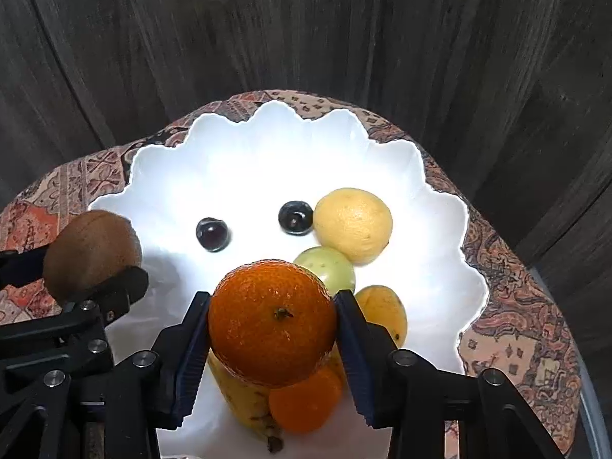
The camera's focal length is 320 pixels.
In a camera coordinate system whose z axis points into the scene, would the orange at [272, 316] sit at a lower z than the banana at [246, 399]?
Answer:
yes
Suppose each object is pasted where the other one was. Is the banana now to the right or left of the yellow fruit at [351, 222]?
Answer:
right
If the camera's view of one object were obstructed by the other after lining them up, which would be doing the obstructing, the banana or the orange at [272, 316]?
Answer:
the orange
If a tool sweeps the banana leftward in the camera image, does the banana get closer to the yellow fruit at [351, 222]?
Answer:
no
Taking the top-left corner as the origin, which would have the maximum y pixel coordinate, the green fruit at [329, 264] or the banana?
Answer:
the banana
